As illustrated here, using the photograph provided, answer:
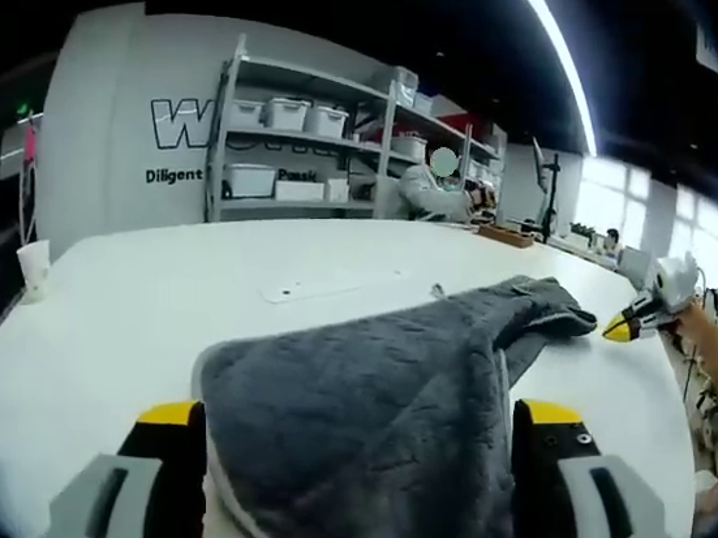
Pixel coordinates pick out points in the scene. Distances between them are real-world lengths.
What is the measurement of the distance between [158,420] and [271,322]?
8.67 inches

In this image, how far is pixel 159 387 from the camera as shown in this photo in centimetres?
16.3

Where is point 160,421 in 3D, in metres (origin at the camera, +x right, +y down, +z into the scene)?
(-0.077, 0.057, 0.073)

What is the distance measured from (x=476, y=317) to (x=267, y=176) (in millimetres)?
2163

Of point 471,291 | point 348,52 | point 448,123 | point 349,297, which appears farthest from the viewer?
point 448,123

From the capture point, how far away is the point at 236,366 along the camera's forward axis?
202 millimetres

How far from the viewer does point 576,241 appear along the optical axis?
2.841m

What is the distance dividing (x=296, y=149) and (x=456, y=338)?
2728mm

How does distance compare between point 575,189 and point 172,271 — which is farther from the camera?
point 575,189

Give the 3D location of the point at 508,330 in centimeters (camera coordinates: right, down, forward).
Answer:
(17.2, 6.8, 27.7)

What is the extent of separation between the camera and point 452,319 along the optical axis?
337 mm

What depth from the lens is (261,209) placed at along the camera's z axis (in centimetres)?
247.0

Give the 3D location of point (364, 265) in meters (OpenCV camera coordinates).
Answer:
(0.010, -0.008, 0.541)

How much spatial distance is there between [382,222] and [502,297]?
0.818m

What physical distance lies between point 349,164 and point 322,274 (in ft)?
9.287

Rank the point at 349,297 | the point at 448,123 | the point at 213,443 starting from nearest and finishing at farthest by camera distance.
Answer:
the point at 213,443 → the point at 349,297 → the point at 448,123

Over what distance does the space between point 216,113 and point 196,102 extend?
0.816ft

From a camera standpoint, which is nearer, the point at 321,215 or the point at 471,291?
the point at 471,291

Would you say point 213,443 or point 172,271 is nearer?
point 213,443

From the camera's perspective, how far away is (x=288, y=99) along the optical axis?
1.737 m

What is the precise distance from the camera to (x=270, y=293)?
361 mm

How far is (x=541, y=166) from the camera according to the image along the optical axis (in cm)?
161.6

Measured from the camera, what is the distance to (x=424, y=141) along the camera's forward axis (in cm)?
299.3
